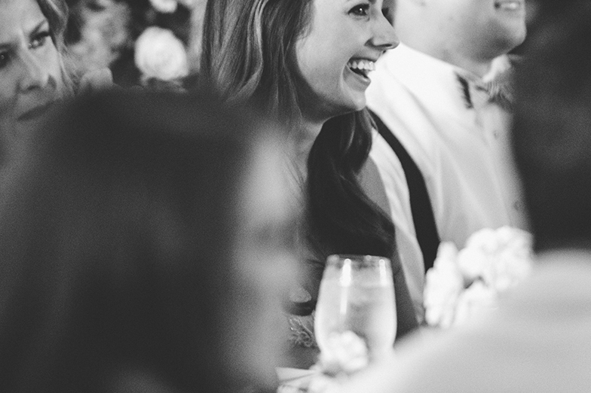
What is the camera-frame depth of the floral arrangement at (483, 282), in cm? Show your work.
Opposite edges: (424, 292), (533, 257)
Actual size parallel to the image plane ≈ 14.4 cm
Apparent size = √((533 − 424)² + (292 − 257)²) = 114 px
Focal length ≈ 3320 px
Distance from the camera = focal length × actual size ÷ apparent size = 3320 × 14.4 ÷ 114 = 419.4 cm
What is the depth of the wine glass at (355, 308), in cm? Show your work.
Opposite edges: (371, 255), (371, 361)
Actual size parallel to the image plane ≈ 12.9 cm
Apparent size = 361 − 255 = 106 px
Distance from the camera = focal length × actual size ÷ apparent size = 3320 × 12.9 ÷ 106 = 404.0 cm
